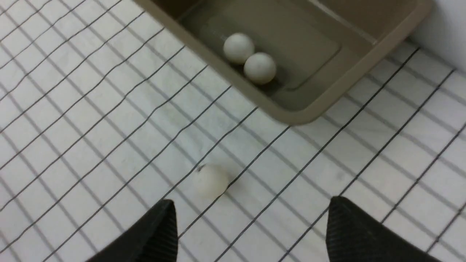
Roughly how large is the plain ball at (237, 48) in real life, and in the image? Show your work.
Physical span ≈ 3.9 cm
Edge pixels: (227, 58), (249, 37)
Span in the image = sqrt((249 - 227)^2 + (58 - 37)^2) = 30 px
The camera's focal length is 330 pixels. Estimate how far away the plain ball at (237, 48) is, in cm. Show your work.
Distance from the camera = focal length * physical span / span in the image = 330 * 3.9 / 30 = 42.9 cm
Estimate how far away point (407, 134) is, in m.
0.380
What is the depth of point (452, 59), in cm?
40.4
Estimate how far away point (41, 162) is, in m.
0.439
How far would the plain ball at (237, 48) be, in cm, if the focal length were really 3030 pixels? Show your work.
Distance from the camera = focal length * physical span / span in the image = 3030 * 3.9 / 30 = 393.9 cm
